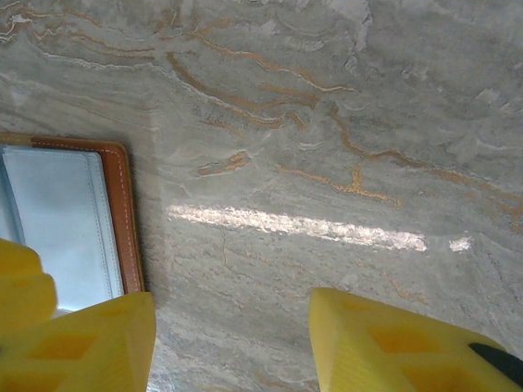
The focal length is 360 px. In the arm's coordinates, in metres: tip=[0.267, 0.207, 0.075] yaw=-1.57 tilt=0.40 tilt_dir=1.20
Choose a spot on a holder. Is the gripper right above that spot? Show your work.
Holder: pixel (61, 216)
Going straight down, the gripper lands at: (286, 213)
Gap right in the picture ≈ -0.111 m
Gap up in the picture ≈ -0.013 m
Picture right, in the arm's axes = (cos(yaw), sin(yaw)) = (cos(-1.57), sin(-1.57)) = (0.001, -1.000)
Picture up, in the arm's axes = (-sin(yaw), cos(yaw)) = (1.000, 0.001)
Move = gap right × picture right + gap up × picture up = -0.111 × (0.001, -1.000) + (-0.013) × (1.000, 0.001) = (-0.013, 0.111) m
Goal = tip + move = (0.267, 0.207) + (-0.013, 0.111) = (0.254, 0.318) m
Length of the move = √((-0.013)² + 0.111²) = 0.112 m
Lined up (within 0.02 m)? 0.112 ≥ 0.02, so no
